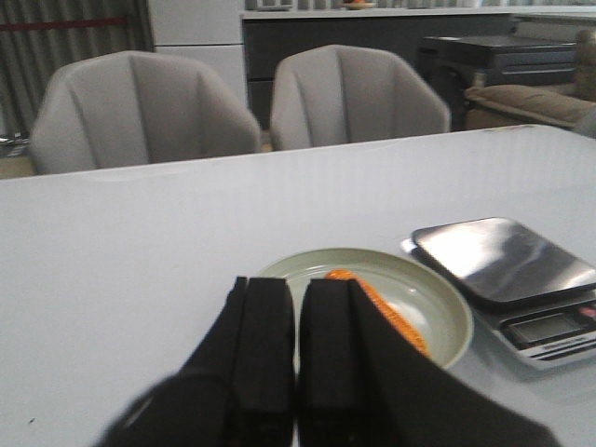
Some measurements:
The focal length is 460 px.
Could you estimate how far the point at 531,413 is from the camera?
0.332 m.
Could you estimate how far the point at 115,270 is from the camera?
0.515 m.
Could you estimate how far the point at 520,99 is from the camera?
1.696 m.
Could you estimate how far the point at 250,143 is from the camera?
1.066 m.
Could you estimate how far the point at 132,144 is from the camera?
1.075 m.
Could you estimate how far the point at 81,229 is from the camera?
0.607 m.
